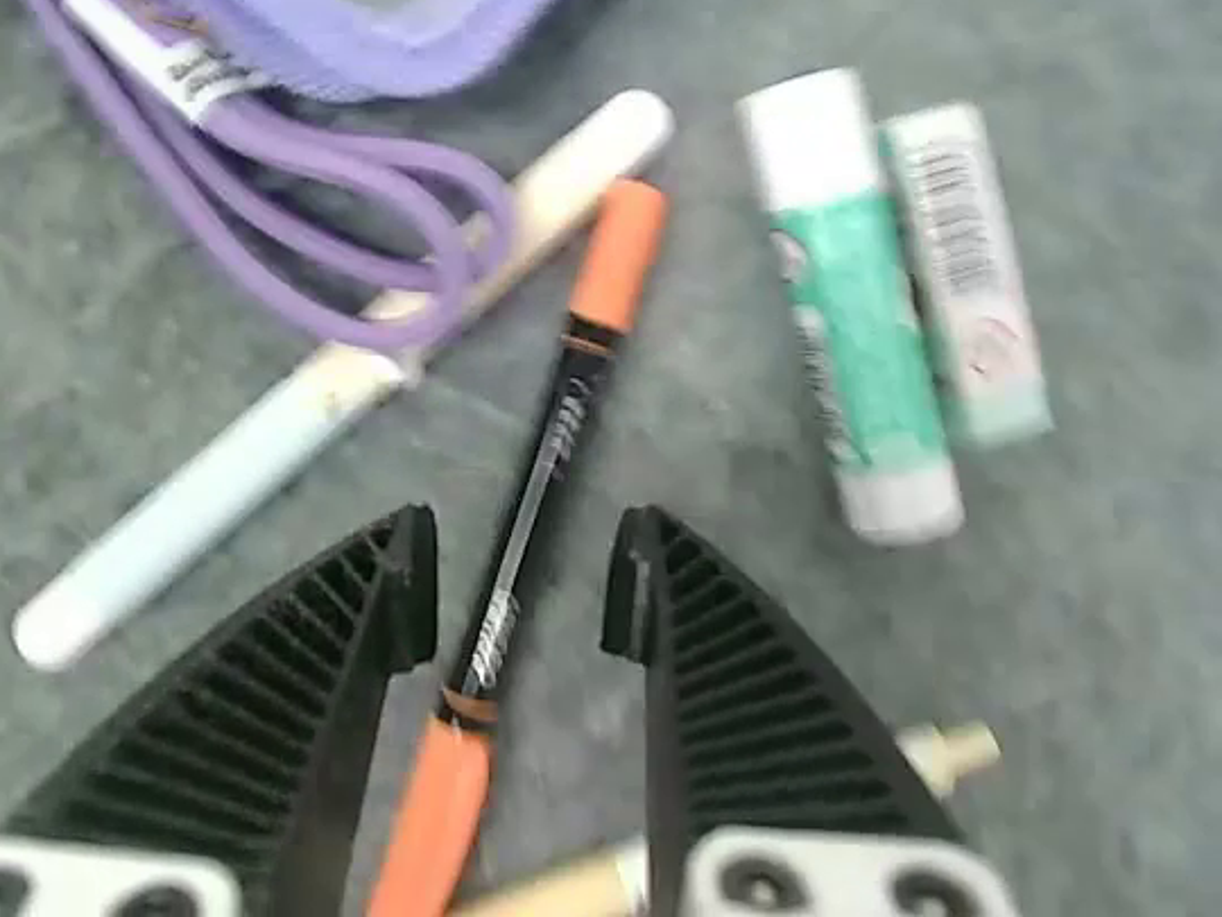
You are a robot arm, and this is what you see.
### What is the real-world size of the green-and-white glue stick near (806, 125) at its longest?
I make the green-and-white glue stick near (806, 125) about 3.3in.

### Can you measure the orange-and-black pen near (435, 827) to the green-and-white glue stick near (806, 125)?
Somewhere around 5.5in.

